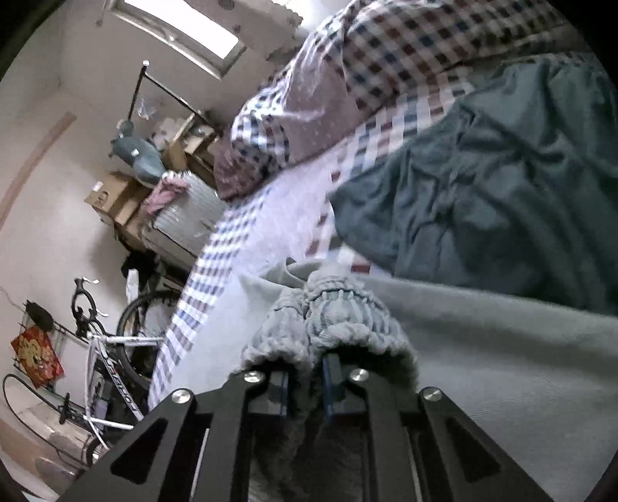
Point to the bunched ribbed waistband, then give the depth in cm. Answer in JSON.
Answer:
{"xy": [329, 320], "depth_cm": 9.9}

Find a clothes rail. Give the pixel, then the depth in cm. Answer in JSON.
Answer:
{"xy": [161, 87], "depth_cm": 90.9}

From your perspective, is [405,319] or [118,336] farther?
[118,336]

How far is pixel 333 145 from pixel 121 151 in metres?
1.393

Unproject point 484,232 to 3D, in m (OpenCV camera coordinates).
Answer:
(0.127, -0.016, 0.140)

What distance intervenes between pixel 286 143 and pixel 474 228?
56.8 cm

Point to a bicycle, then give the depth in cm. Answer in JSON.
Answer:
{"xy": [107, 348], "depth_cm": 91.7}

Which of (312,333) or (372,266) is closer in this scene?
(312,333)

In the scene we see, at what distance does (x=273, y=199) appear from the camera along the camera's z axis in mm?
573

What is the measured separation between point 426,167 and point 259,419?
26.3cm

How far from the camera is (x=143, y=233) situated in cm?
104.1

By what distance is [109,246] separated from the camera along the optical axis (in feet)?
4.439

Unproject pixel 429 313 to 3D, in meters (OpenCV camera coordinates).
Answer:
(0.080, 0.040, 0.141)

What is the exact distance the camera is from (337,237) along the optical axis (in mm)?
313

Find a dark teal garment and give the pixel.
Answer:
[504,184]

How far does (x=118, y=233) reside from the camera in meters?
1.292

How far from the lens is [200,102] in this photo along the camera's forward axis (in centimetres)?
116.4

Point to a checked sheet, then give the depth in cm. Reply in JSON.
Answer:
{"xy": [286, 204], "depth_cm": 49.8}

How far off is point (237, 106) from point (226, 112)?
9.9cm

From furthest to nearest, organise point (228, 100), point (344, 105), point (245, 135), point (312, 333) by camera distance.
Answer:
point (228, 100)
point (245, 135)
point (344, 105)
point (312, 333)

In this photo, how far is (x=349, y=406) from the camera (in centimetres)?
6.0

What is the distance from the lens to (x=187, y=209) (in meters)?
1.085
